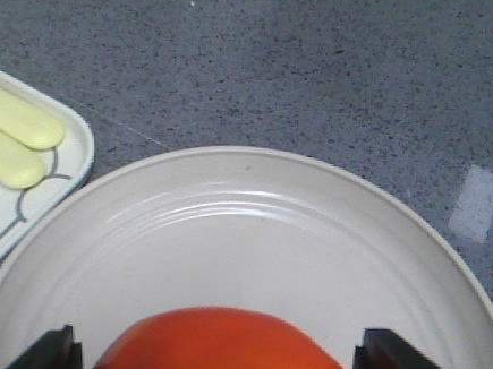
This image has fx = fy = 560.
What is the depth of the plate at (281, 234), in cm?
23.1
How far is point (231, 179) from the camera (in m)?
0.257
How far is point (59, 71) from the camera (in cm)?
31.3
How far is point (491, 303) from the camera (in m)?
0.241
